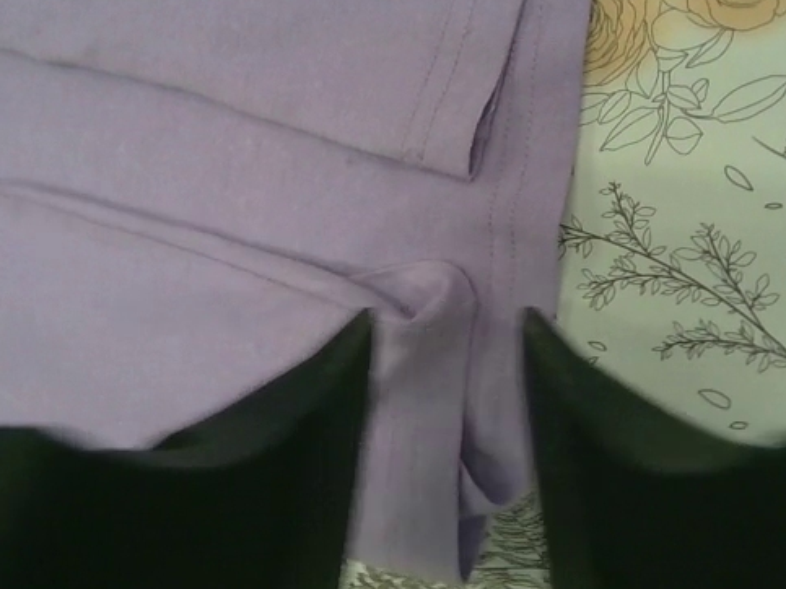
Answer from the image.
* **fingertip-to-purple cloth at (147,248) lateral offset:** left: 10.2cm
